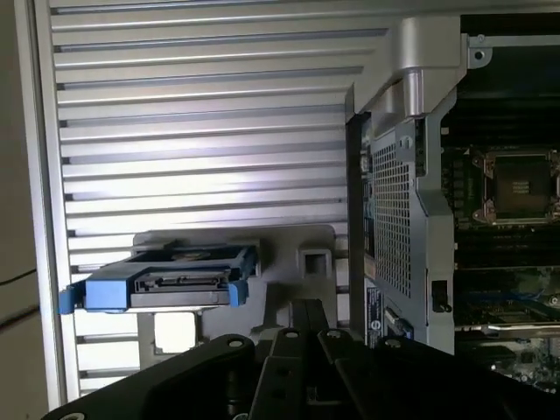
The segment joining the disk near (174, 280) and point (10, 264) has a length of 51 inches.
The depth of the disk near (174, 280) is 9 inches.
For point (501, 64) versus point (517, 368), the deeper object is point (517, 368).
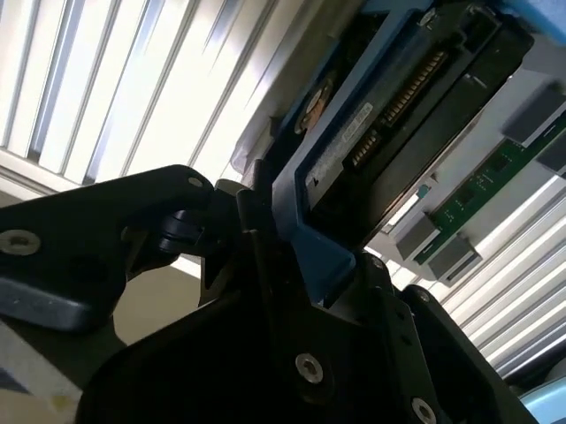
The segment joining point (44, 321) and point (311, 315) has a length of 2 inches.
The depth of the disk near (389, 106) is 4 inches.
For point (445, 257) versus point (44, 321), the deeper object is point (445, 257).
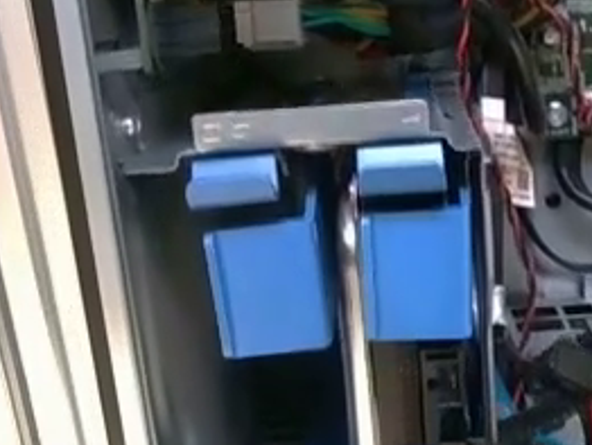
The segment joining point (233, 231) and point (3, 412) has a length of 10 inches.
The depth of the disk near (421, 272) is 7 inches.
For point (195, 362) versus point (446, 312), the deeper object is point (195, 362).
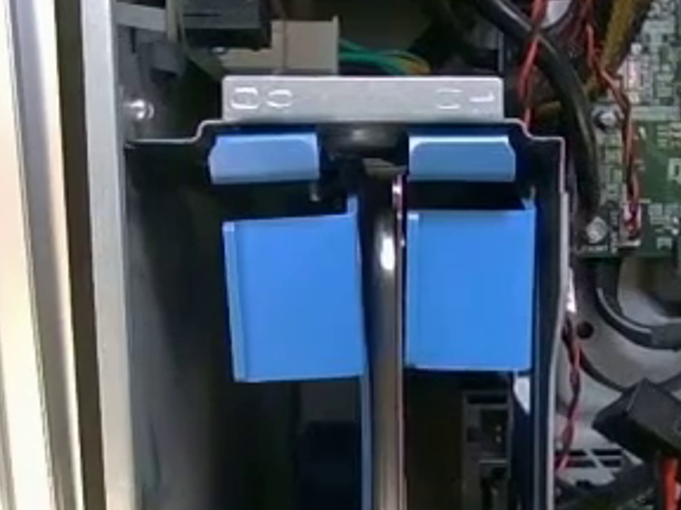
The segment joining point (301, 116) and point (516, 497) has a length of 3 inches.
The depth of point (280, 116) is 6 inches.
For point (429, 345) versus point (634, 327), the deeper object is point (634, 327).
